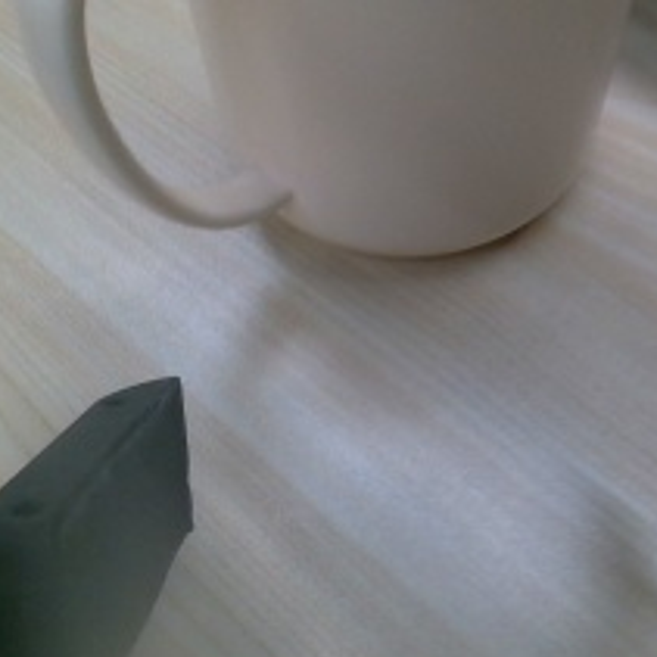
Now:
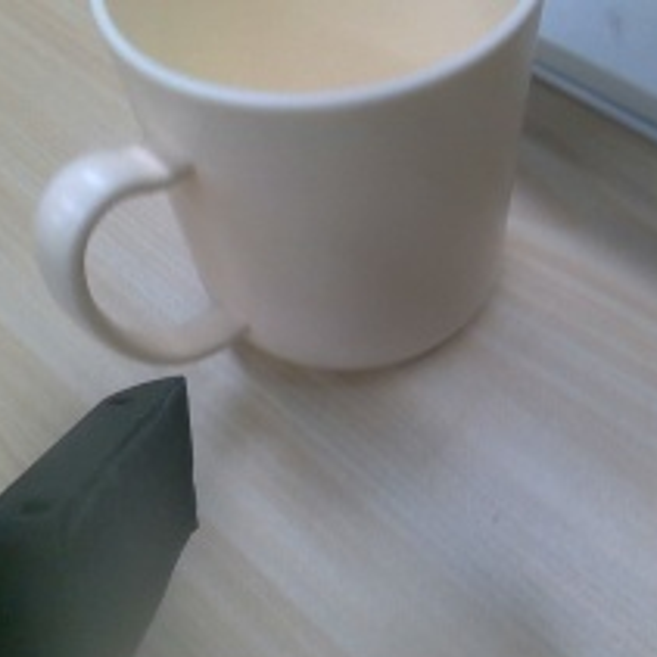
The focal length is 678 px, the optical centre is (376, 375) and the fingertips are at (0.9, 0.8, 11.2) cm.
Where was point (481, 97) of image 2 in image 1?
out of view
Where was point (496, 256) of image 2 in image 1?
[587, 140]
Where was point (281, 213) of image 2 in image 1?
out of view
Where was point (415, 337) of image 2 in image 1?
[487, 225]
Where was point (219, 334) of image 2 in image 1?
[254, 200]
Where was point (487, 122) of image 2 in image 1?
out of view
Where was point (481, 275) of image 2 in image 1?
[568, 161]
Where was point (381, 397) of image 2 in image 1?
[451, 291]
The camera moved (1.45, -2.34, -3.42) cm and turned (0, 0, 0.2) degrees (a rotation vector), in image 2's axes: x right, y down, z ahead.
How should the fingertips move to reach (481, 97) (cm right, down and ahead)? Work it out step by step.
Match in image 1: out of view, so can't triangulate
Estimated depth ≈ 11.1 cm
Right of the camera = (x - centre x) × depth / focal length = (481 - 376) × 11.1 / 678 = 1.7 cm
Down from the camera = (y - centre y) × depth / focal length = (97 - 375) × 11.1 / 678 = -4.6 cm
Offset = (right, down, depth) - fingertips = (1.7, -4.6, 11.1) - (0.9, 0.8, 11.2) = (0.8, -5.4, -0.1) cm
Between the fingers? no
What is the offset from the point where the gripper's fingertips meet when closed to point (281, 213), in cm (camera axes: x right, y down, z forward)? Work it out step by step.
Match in image 1: out of view, so can't triangulate
Estimated depth ≈ 12.2 cm
Right of the camera = (x - centre x) × depth / focal length = (281 - 376) × 12.2 / 678 = -1.7 cm
Down from the camera = (y - centre y) × depth / focal length = (213 - 375) × 12.2 / 678 = -2.9 cm
Offset = (right, down, depth) - fingertips = (-1.7, -2.9, 12.2) - (0.9, 0.8, 11.2) = (-2.6, -3.7, 1.0) cm
Between the fingers? no
